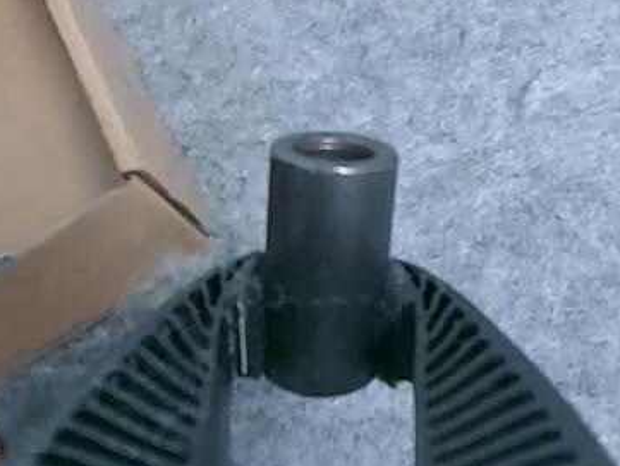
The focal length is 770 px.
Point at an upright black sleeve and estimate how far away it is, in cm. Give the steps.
Pixel: (332, 231)
Edge pixels: (318, 396), (335, 134)
Apparent size = √((335 − 318)² + (396 − 134)²) = 263 px
Real size ≈ 3.9 cm
Depth = focal length × real size ÷ apparent size = 770 × 3.9 ÷ 263 = 11.4 cm
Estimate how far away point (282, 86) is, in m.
0.237
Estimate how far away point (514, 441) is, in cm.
8.6
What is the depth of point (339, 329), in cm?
11.1
